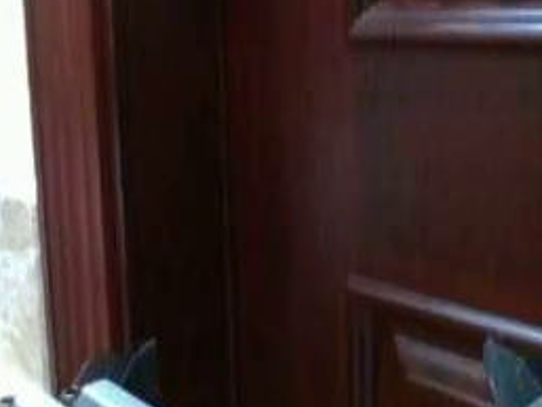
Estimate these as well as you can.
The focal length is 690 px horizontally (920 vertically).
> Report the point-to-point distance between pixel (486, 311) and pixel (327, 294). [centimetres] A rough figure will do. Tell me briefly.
Approximately 12 cm.
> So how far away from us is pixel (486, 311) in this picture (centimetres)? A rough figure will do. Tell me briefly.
42 cm.
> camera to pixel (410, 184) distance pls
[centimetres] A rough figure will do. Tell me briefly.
Maybe 44 cm.
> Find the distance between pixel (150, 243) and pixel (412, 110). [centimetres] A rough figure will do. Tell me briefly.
Roughly 20 cm in a straight line.
